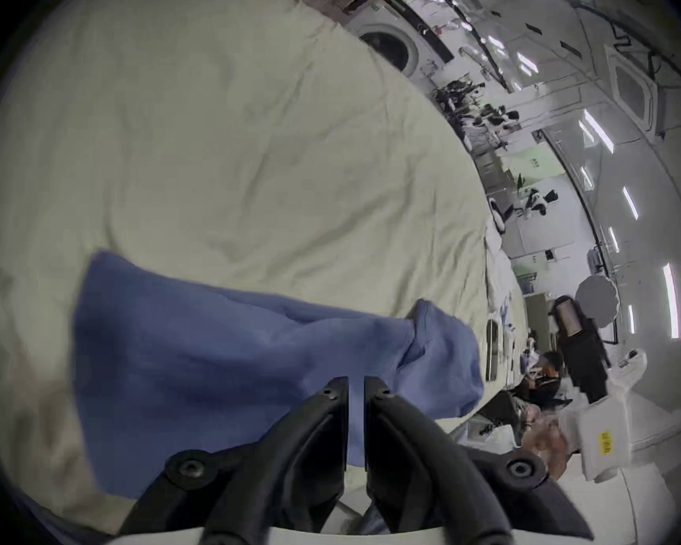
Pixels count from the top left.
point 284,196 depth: 18.0 centimetres.
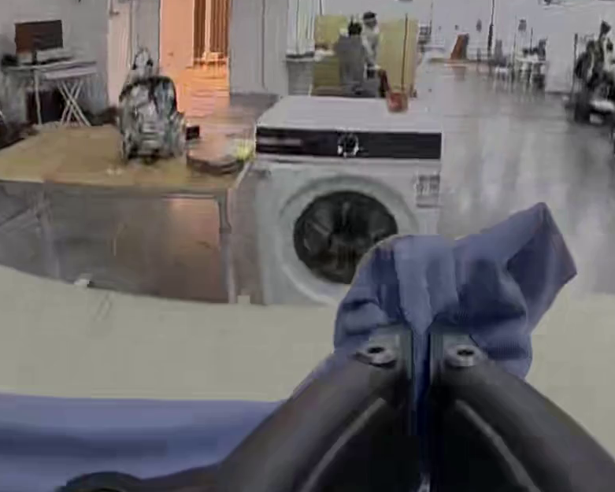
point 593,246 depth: 232.1 centimetres.
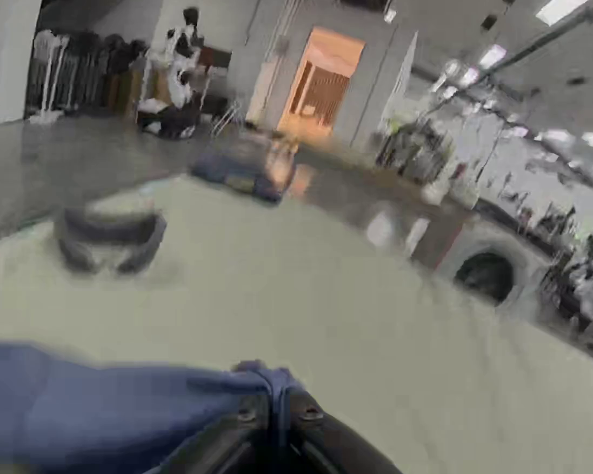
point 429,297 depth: 81.2 centimetres.
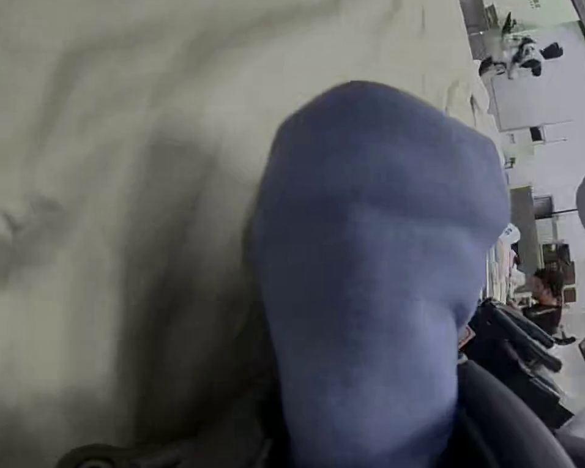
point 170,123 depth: 8.2 centimetres.
